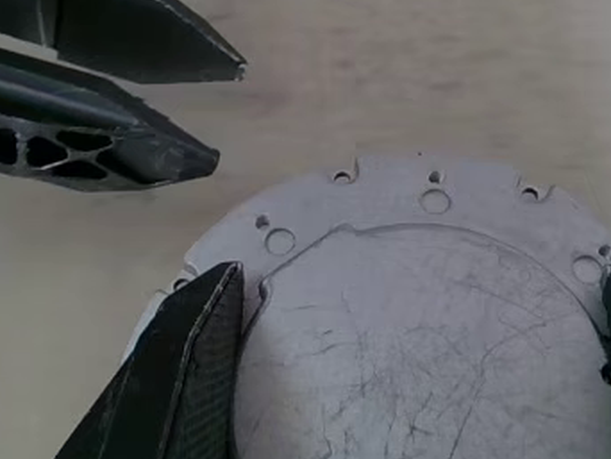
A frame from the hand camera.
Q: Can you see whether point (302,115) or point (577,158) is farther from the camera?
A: point (302,115)
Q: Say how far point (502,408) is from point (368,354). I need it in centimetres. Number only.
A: 1.9
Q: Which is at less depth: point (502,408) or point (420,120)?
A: point (502,408)
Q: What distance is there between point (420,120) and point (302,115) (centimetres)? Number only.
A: 3.0
